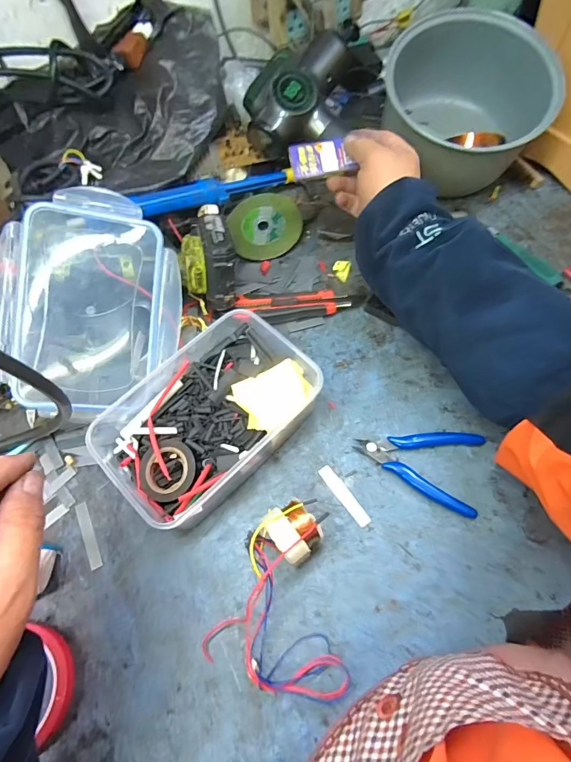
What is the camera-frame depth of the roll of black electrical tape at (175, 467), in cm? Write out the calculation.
Opposite edges: (166, 438), (166, 504)
Physical size parallel to the image plane ≈ 6.1 cm
Size in the image = 504 − 438 = 66 px
Focal length ≈ 410 px
Depth = focal length × physical size / size in the image = 410 × 6.1 / 66 = 37.9 cm
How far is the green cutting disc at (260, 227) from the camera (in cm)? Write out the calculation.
Opposite edges: (226, 224), (303, 224)
Physical size parallel to the image plane ≈ 10.4 cm
Size in the image = 303 − 226 = 77 px
Depth = focal length × physical size / size in the image = 410 × 10.4 / 77 = 55.4 cm
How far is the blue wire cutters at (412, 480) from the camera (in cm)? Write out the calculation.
Opposite edges: (355, 441), (476, 518)
Physical size parallel to the image plane ≈ 14.1 cm
Size in the image = √((476 − 355)² + (518 − 441)²) = 143 px
Depth = focal length × physical size / size in the image = 410 × 14.1 / 143 = 40.4 cm
